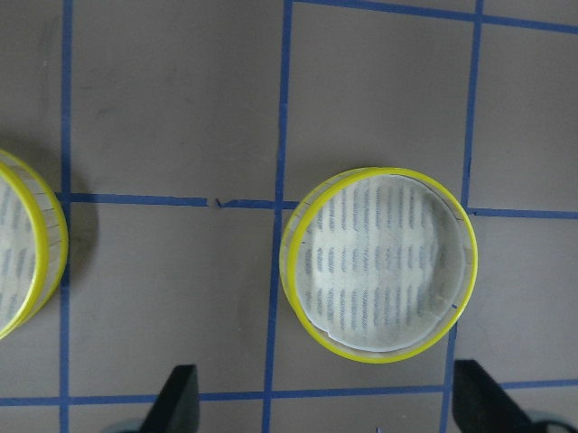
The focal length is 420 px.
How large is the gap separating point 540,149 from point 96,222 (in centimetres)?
55.9

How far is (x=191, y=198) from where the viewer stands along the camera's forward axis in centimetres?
48.6

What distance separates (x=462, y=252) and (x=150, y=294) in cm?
37.3

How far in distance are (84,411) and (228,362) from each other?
177 mm

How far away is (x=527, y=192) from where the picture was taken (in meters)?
0.55

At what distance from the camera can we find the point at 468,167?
20.97 inches

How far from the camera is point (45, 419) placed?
0.49 m

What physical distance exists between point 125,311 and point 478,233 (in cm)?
45.0

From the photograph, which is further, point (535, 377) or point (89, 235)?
point (535, 377)

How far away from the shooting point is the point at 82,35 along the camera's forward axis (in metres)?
0.45

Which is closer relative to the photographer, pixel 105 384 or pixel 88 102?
pixel 88 102

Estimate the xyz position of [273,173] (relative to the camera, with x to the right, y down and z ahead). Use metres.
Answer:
(-0.025, -0.048, 0.498)

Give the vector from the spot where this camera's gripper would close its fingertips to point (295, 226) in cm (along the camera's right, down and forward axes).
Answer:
(-0.9, -4.5, 30.5)

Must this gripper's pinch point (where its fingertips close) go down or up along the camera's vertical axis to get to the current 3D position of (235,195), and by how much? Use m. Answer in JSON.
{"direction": "up", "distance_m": 0.082}

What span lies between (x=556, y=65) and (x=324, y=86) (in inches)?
12.12

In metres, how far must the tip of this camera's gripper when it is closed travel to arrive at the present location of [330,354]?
0.39

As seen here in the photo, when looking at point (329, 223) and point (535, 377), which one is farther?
point (535, 377)

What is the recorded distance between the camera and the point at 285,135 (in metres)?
0.49

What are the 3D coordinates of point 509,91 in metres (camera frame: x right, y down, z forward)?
(0.274, -0.156, 0.530)

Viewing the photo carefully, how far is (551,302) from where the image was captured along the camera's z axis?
0.57m

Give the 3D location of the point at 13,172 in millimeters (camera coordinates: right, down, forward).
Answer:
(-276, -40, 407)

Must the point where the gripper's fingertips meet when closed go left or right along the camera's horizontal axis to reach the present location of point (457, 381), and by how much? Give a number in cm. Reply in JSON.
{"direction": "right", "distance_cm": 4.4}

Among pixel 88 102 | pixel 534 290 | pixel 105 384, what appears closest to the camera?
pixel 88 102

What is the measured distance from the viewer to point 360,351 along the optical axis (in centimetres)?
48.6

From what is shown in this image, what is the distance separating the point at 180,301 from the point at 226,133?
0.21 metres

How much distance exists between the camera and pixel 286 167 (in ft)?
1.64

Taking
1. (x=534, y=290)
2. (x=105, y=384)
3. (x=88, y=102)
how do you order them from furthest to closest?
(x=534, y=290) > (x=105, y=384) > (x=88, y=102)
